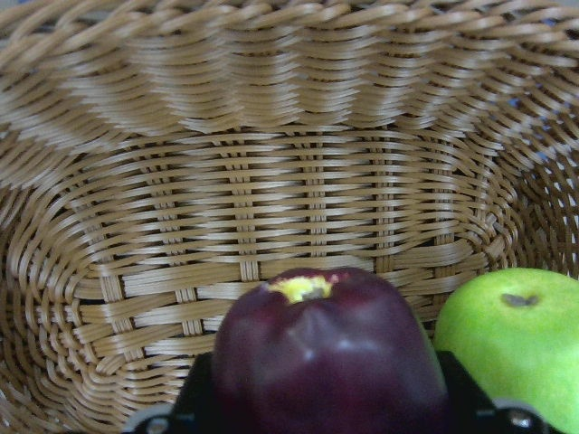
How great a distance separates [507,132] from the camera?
198 millimetres

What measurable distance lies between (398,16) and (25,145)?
13.8cm

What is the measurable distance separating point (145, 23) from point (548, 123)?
171mm

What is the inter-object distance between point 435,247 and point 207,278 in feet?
0.38

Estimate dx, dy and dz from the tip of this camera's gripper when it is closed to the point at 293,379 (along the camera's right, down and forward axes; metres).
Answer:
(-0.011, -0.009, -0.035)

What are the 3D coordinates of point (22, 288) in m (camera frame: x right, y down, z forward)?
(-0.121, 0.032, 0.188)

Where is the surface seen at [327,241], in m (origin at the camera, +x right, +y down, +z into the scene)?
(0.018, 0.012, 0.207)

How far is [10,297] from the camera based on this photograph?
7.43 inches

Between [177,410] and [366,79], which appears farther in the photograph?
[366,79]

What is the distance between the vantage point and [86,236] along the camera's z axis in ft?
0.61

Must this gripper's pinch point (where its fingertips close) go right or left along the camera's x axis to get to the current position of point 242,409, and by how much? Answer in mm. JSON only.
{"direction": "left", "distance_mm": 27}

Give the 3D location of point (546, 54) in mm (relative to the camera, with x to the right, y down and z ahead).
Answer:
(94, -60, 154)

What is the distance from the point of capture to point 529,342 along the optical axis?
0.16 metres

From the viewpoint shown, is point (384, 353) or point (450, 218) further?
point (450, 218)

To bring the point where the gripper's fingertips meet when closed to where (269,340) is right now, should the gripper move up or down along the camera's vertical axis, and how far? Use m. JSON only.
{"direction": "up", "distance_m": 0.019}

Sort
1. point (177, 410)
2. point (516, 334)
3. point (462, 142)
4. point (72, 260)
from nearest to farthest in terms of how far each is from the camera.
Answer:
point (177, 410) → point (516, 334) → point (72, 260) → point (462, 142)

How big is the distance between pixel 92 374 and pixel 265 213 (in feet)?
0.37

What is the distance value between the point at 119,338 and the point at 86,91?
11.4 centimetres

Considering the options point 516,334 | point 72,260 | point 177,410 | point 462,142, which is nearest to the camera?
point 177,410

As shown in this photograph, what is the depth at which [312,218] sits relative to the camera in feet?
0.66

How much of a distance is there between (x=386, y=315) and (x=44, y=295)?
0.15 metres

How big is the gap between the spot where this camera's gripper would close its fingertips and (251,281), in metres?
0.06

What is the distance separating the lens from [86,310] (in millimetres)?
194

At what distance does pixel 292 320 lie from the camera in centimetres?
13.2

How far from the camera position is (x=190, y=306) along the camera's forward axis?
7.87 inches

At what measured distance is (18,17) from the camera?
4.66 inches

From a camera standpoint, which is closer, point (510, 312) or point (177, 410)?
point (177, 410)
